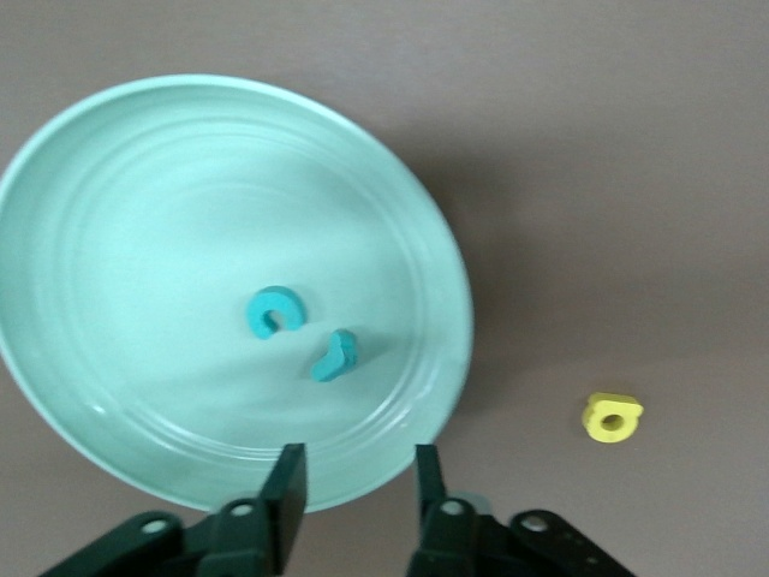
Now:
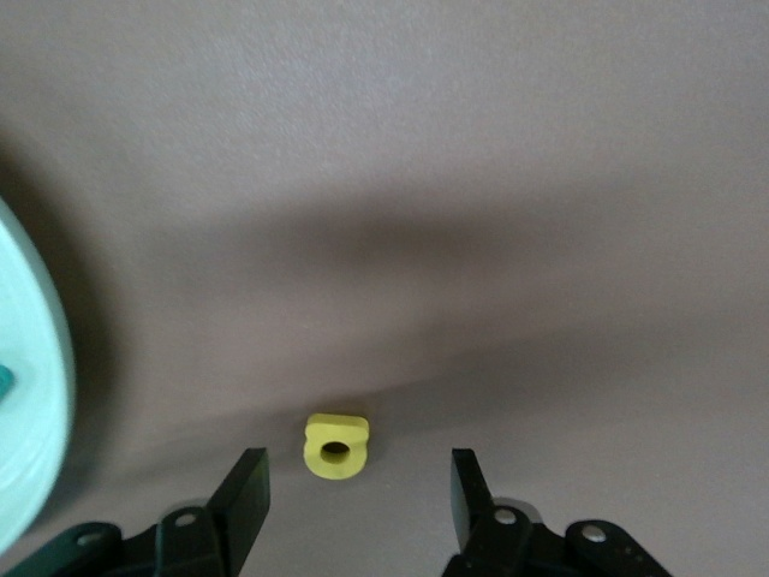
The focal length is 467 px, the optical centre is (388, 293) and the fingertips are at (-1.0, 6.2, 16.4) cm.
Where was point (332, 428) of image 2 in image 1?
[613, 404]
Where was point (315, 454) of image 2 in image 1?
[596, 424]
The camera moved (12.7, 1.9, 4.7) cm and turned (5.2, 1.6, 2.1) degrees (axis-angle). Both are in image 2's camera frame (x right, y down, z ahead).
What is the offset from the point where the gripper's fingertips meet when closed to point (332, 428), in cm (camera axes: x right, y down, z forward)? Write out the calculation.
In image 1: (613, 404)
Lens distortion: small
Corrected for the turn = (613, 404) rotated by (-5.2, -1.6, -2.1) degrees = (607, 440)
Shift in x = 607 - 332 = 275 px
Pixels from centre = 607 - 388 = 219 px
Depth = (focal length · move right - pixels from centre · move ahead) / shift = (467 · 12.7 - 219 · 4.7) / 275 = (5930.9 - 1029.3) / 275 = 4901.6 / 275 = 17.8 cm
Right of the camera = (x - centre x) · depth / focal length = (332 - 388) · 17.8 / 467 = -2.1 cm
Down from the camera = (y - centre y) · depth / focal length = (428 - 293) · 17.8 / 467 = 5.1 cm
Offset = (right, down, depth) - fingertips = (-2.1, 5.1, 17.8) - (-1.0, 6.2, 16.4) = (-1.1, -1.1, 1.4) cm
If I closed now, would that point be between the fingertips? maybe
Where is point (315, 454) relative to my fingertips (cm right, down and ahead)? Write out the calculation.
In image 1: (596, 424)
Lens distortion: small
Corrected for the turn = (596, 424) rotated by (-5.2, -1.6, -2.1) degrees = (592, 461)
Shift in x = 592 - 315 = 277 px
Pixels from centre = 592 - 388 = 204 px
Depth = (focal length · move right - pixels from centre · move ahead) / shift = (467 · 12.7 - 204 · 4.7) / 277 = (5930.9 - 958.8) / 277 = 4972.1 / 277 = 17.9 cm
Right of the camera = (x - centre x) · depth / focal length = (315 - 388) · 17.9 / 467 = -2.8 cm
Down from the camera = (y - centre y) · depth / focal length = (454 - 293) · 17.9 / 467 = 6.2 cm
Offset = (right, down, depth) - fingertips = (-2.8, 6.2, 17.9) - (-1.0, 6.2, 16.4) = (-1.8, 0.0, 1.5) cm
If I closed now, would that point be between the fingertips? maybe
